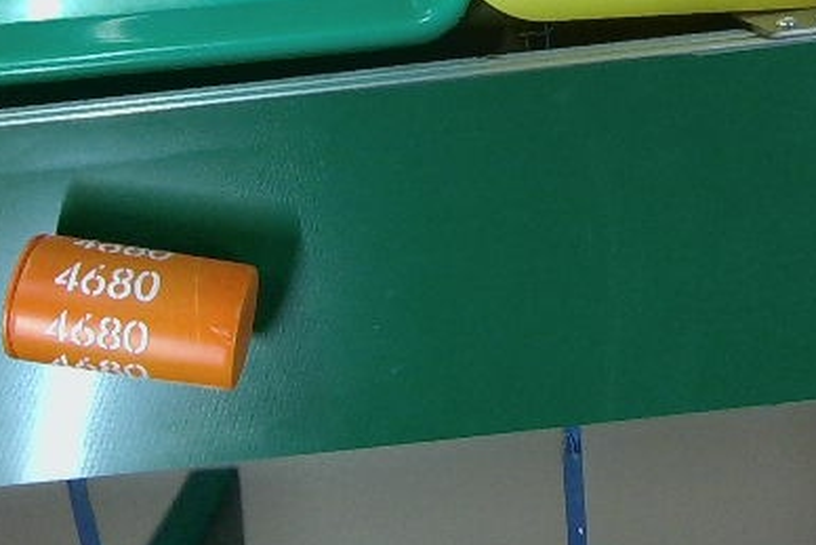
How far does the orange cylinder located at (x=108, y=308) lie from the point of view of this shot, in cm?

I'd say 34.8cm.

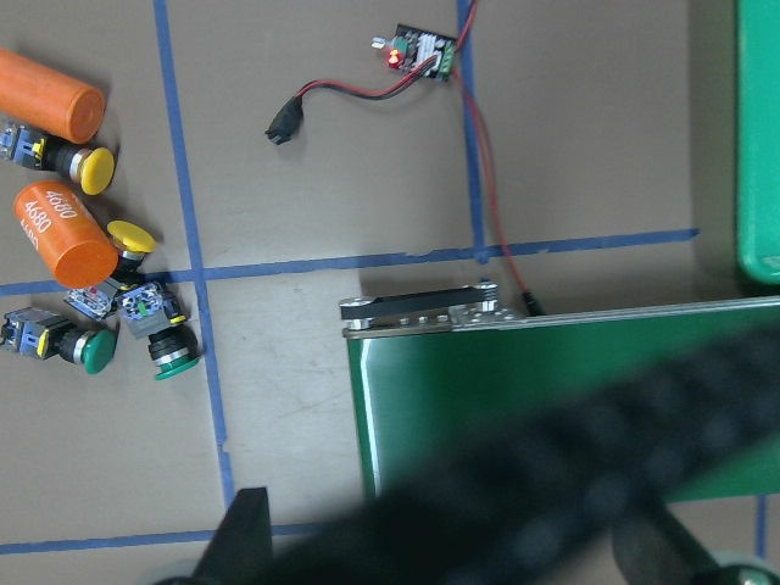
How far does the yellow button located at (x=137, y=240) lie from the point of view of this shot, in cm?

I'd say 45.0cm.

